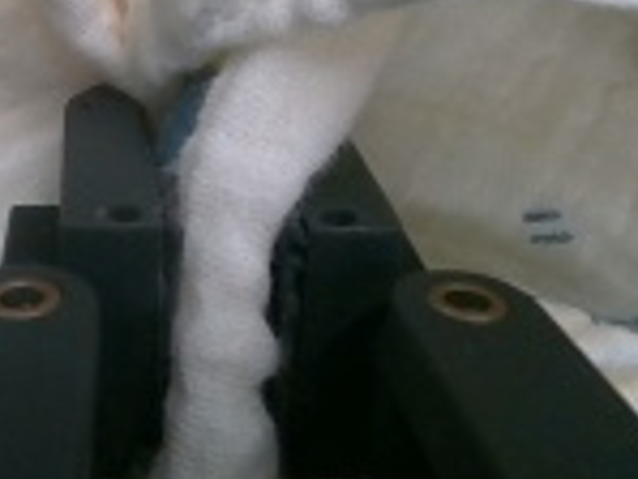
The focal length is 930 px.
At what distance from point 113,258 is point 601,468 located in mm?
40

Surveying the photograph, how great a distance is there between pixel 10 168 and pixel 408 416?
0.06 meters

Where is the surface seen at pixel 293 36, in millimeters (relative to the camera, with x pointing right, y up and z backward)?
(-3, 19, -88)

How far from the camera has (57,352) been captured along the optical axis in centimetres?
6.7

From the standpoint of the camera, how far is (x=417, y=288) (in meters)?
0.08

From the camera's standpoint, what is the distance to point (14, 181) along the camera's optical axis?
4.41 inches

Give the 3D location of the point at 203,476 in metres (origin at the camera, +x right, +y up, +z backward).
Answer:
(-0.011, -0.021, -0.084)

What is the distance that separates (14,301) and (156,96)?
1.28 inches

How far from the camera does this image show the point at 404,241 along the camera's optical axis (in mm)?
86

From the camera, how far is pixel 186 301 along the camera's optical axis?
0.281 ft

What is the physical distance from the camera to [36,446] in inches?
2.30

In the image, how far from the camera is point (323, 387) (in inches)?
3.41

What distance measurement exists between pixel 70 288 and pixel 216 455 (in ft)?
0.07

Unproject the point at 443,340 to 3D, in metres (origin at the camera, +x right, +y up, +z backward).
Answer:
(0.009, -0.008, -0.077)

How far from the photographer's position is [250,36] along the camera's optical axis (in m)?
0.09

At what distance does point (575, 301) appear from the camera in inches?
5.05

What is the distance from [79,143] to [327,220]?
27mm
